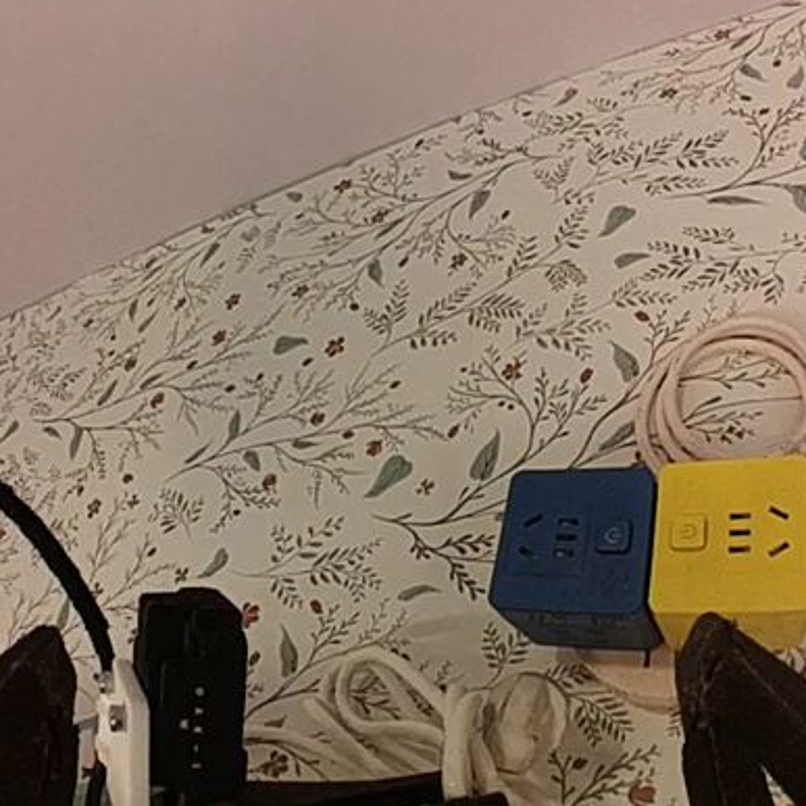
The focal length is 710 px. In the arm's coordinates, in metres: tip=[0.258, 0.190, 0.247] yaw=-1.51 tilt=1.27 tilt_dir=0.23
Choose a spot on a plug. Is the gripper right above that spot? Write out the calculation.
Plug: pixel (732, 559)
Where the gripper would land: (644, 778)
Error right in the image ≈ 0.057 m
Error up in the image ≈ 0.059 m
Image right, in the arm's axes = (cos(yaw), sin(yaw)) = (cos(-1.51), sin(-1.51)) = (0.061, -0.998)
Image up, in the arm's axes = (-sin(yaw), cos(yaw)) = (0.998, 0.061)
Move = error right × image right + error up × image up = 0.057 × (0.061, -0.998) + 0.059 × (0.998, 0.061) = (0.062, -0.053) m
New position = tip + move = (0.258, 0.190) + (0.062, -0.053) = (0.320, 0.137) m
Distance to move = √(0.062² + (-0.053)²) = 0.082 m
Lined up (within 0.02 m)? 0.082 ≥ 0.02, so no
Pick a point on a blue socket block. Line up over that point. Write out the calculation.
Blue socket block: pixel (569, 580)
Where the gripper would land: (644, 778)
Error right in the image ≈ -0.002 m
Error up in the image ≈ 0.068 m
Image right, in the arm's axes = (cos(yaw), sin(yaw)) = (cos(-1.51), sin(-1.51)) = (0.061, -0.998)
Image up, in the arm's axes = (-sin(yaw), cos(yaw)) = (0.998, 0.061)
Move = error right × image right + error up × image up = -0.002 × (0.061, -0.998) + 0.068 × (0.998, 0.061) = (0.068, 0.006) m
New position = tip + move = (0.258, 0.190) + (0.068, 0.006) = (0.326, 0.196) m
Distance to move = √(0.068² + 0.006²) = 0.068 m
Lined up already (within 0.02 m)? 0.068 ≥ 0.02, so no
